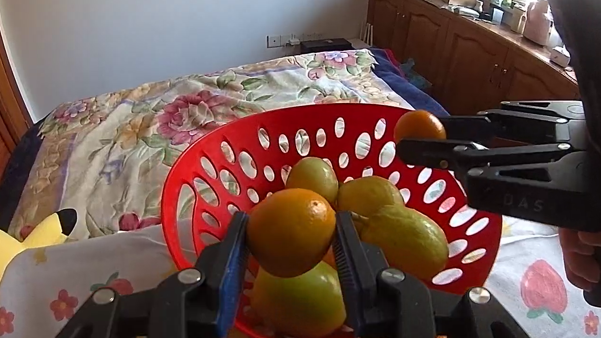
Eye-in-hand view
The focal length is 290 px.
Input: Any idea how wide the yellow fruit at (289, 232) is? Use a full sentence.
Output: The width across the yellow fruit at (289, 232) works out to 3.4 cm.
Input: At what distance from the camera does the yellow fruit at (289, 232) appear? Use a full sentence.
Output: Looking through the camera, the yellow fruit at (289, 232) is about 9.7 cm away.
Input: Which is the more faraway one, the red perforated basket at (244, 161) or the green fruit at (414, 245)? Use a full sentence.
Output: Checking the red perforated basket at (244, 161) against the green fruit at (414, 245), the farther from the camera turns out to be the red perforated basket.
